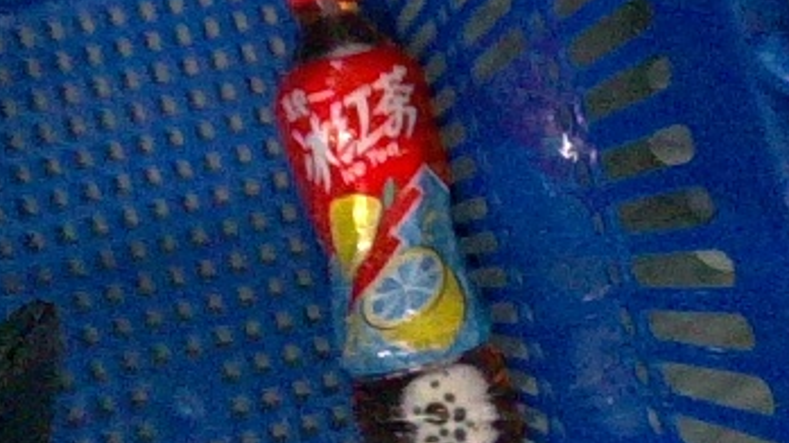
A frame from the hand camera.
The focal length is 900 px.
Is the label narrow enough for the fingers, given they open to 10 centimeters? Reply YES or NO.
YES
Should the label go down or up in the frame in order to reach the red-labelled plastic drink bottle?
down
